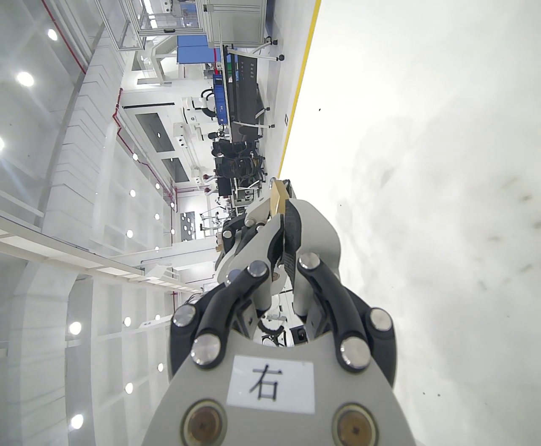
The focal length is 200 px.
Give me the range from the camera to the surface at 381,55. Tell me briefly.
Looks like 0.218m.
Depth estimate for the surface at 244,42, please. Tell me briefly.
Roughly 2.807m from the viewpoint.
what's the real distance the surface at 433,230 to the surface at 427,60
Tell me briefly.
0.149m
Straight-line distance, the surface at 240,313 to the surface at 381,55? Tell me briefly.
They're about 0.289m apart.
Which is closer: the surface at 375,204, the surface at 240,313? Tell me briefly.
The surface at 240,313 is closer.
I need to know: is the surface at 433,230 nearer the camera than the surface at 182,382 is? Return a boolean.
False
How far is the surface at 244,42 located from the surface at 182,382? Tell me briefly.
Roughly 3.695m in a straight line.
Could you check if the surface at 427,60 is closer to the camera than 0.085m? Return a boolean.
False
